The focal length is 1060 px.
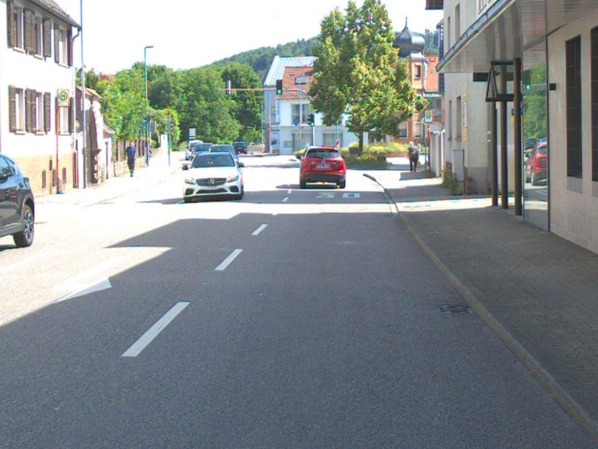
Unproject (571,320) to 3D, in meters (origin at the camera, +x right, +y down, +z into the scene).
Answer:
(2.37, 0.79, 9.19)

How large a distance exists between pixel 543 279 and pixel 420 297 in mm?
1452

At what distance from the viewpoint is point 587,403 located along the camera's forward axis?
633 cm

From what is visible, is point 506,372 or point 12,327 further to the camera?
point 12,327

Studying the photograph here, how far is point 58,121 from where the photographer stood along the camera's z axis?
39.9 m

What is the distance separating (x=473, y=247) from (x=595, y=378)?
9245 mm

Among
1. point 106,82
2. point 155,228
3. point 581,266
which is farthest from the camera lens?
point 106,82

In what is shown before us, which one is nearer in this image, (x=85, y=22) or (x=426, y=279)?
(x=426, y=279)

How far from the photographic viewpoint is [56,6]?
43.5m

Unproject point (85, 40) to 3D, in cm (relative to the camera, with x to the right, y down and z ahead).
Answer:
(-890, -731, 4441)

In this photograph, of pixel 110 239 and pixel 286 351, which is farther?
pixel 110 239

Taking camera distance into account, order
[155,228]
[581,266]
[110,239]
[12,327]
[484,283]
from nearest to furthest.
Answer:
1. [12,327]
2. [484,283]
3. [581,266]
4. [110,239]
5. [155,228]

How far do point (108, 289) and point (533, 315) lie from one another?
506cm

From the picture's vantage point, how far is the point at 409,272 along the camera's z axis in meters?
13.9

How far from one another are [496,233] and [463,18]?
53.1ft

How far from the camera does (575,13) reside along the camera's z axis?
1458 cm

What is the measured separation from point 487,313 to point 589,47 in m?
5.81

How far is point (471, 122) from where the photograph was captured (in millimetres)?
32522

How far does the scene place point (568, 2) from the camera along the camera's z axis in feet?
43.8

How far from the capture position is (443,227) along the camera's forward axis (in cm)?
2075

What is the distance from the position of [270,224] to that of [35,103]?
16.9 metres

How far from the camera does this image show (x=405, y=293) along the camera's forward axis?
11.8m

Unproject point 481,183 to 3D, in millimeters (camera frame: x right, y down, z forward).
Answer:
(5742, -1219, 33114)
